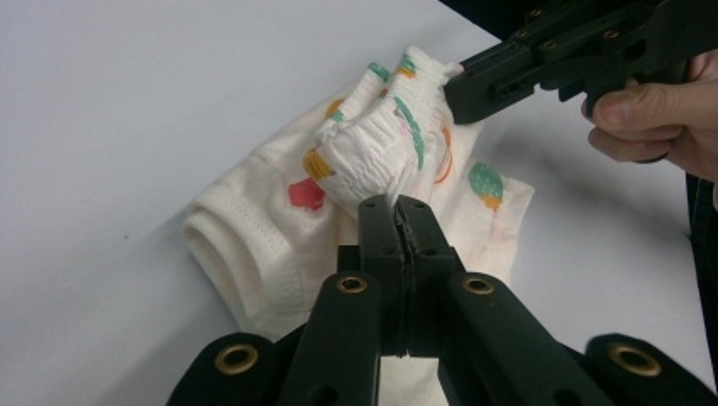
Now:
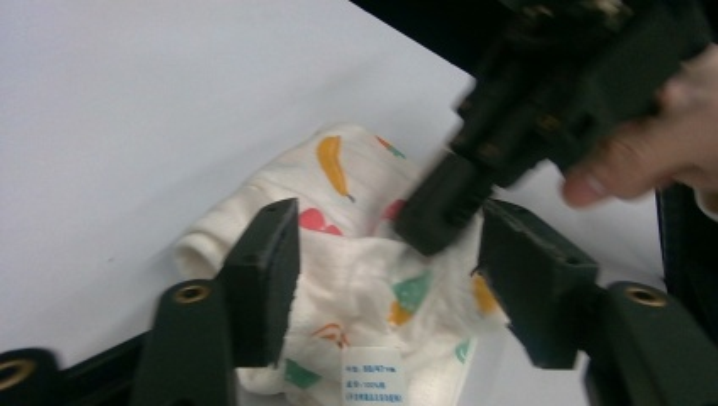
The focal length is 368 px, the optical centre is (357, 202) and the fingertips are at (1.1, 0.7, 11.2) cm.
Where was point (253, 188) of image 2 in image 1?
[257, 159]
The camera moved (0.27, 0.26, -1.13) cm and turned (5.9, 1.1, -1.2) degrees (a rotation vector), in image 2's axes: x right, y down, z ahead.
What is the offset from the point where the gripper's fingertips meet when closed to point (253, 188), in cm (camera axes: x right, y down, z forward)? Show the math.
Same point in image 1: (257, 159)
Lens distortion: small
With the camera's turn undone = (257, 159) rotated by (-5.9, -1.1, 1.2) degrees = (251, 195)
Shift in y = 195 - 188 = 7 px, too small to triangulate
Depth by eye ≈ 14.6 cm
Right of the camera = (x - centre x) × depth / focal length = (253 - 357) × 14.6 / 368 = -4.1 cm
Down from the camera = (y - centre y) × depth / focal length = (188 - 202) × 14.6 / 368 = -0.6 cm
Offset = (right, down, depth) - fingertips = (-4.1, -0.6, 14.6) - (1.1, 0.7, 11.2) = (-5.2, -1.3, 3.4) cm
Would closing now pinch that exact spot? no
